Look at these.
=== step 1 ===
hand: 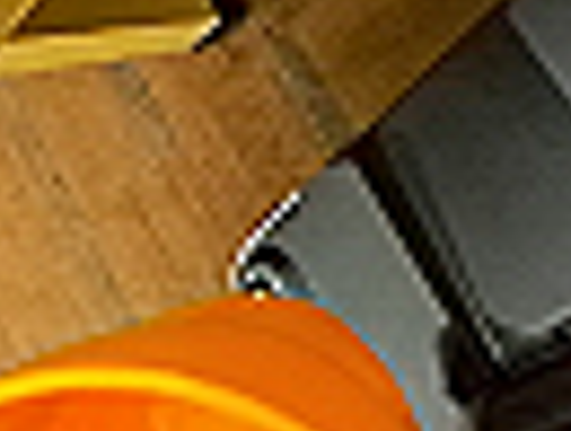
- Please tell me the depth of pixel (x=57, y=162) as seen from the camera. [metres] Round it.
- 1.47 metres, roughly.
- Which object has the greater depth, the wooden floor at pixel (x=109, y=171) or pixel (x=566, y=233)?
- That would be the wooden floor at pixel (x=109, y=171).
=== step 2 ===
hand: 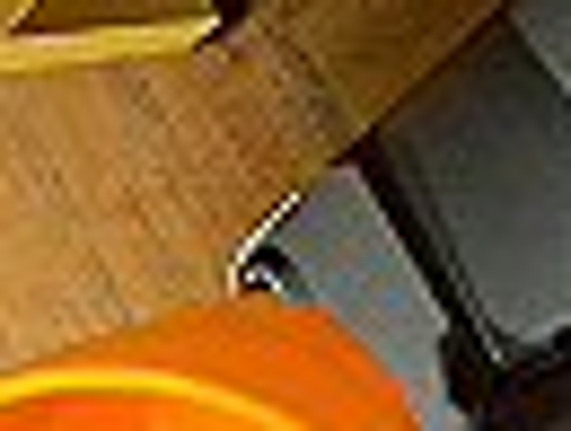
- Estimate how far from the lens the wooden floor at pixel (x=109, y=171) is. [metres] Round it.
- It's about 1.37 metres away.
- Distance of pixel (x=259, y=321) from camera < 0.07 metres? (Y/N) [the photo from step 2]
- N.
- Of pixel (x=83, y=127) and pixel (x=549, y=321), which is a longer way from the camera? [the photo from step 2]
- Probably pixel (x=83, y=127).
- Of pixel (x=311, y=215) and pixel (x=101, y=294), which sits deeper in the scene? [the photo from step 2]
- The more distant is pixel (x=101, y=294).
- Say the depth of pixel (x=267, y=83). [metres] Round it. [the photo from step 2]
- It's roughly 1.08 metres from the lens.
